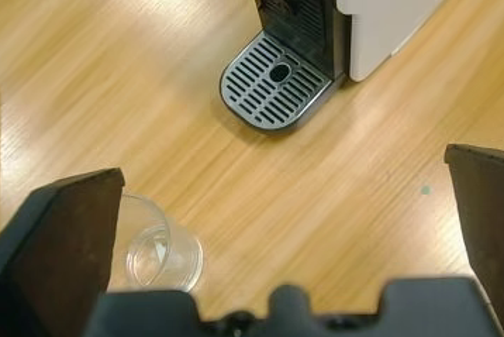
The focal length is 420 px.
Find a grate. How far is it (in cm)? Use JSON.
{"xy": [269, 86], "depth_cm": 36.2}
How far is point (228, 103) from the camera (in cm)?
36.1
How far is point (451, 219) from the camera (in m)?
0.337
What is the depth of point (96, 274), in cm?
10.2
